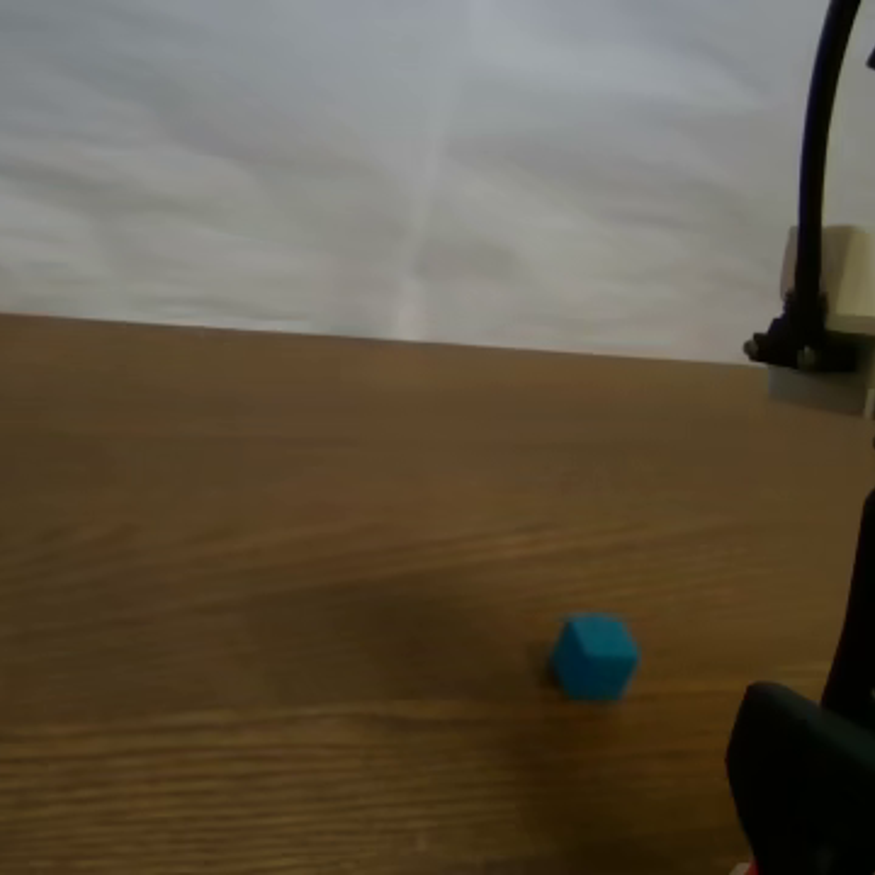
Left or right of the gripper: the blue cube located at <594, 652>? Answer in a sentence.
To center on the blue cube located at <594, 652>, the arm must translate right.
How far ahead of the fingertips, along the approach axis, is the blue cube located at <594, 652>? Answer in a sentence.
Along where the gripper points, the separation between its tips and the blue cube located at <594, 652> is 8.0 in.
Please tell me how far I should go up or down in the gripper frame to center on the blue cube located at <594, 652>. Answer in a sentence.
The up/down move of the end effector in its own frame that lines it up with the blue cube located at <594, 652> is 6.4 in down.
